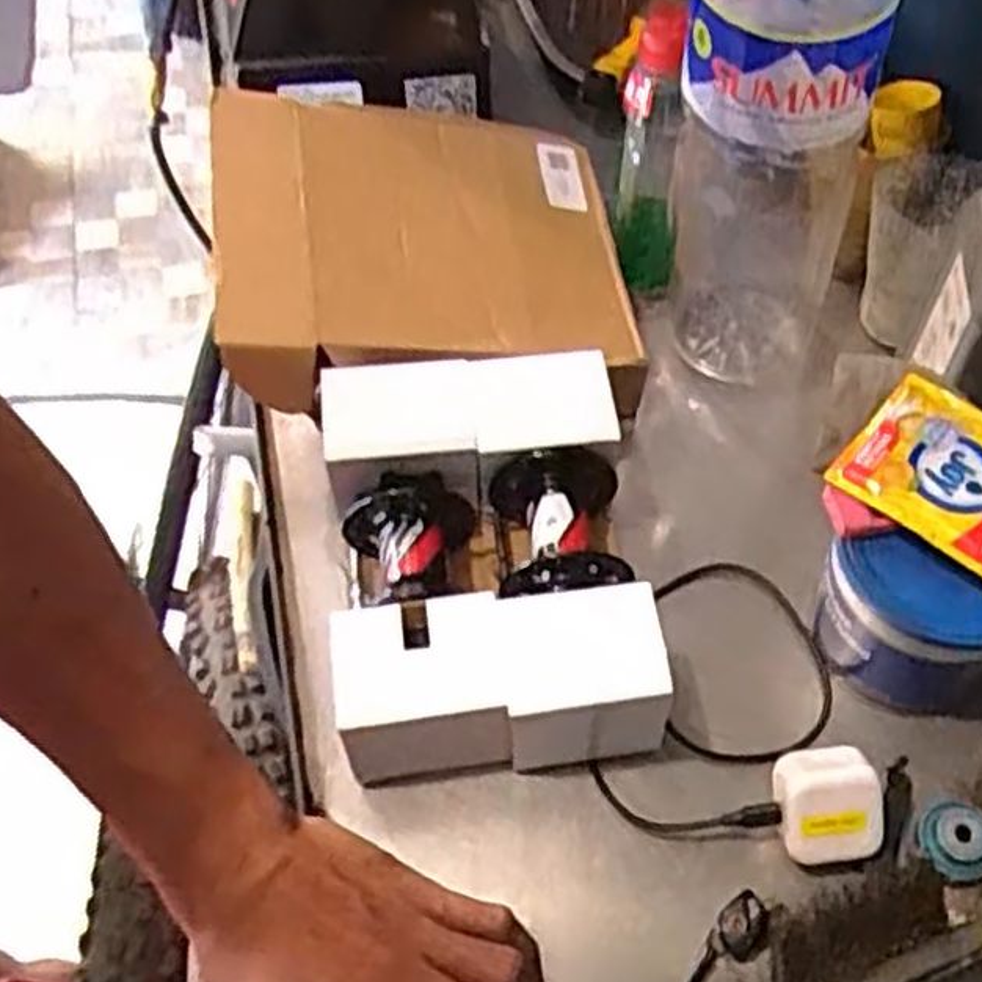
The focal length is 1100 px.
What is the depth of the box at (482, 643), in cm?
54.7
